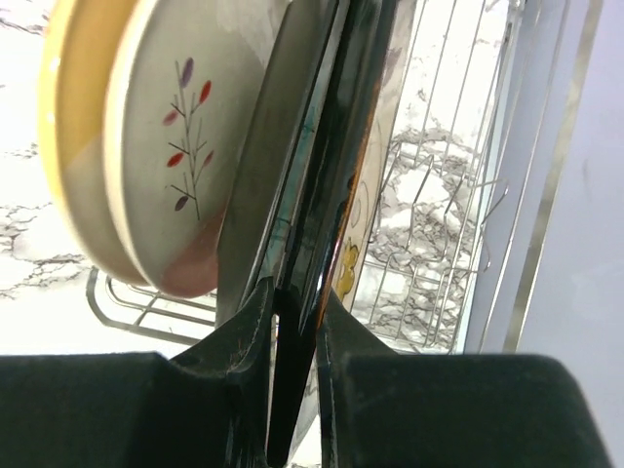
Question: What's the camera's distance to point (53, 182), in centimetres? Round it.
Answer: 15 centimetres

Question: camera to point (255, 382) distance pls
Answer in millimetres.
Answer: 79 millimetres

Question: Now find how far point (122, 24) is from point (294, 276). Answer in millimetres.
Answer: 125 millimetres

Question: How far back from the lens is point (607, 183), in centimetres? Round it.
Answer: 32 centimetres

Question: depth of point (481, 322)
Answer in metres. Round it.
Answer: 0.42 metres

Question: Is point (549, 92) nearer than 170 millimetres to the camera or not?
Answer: no

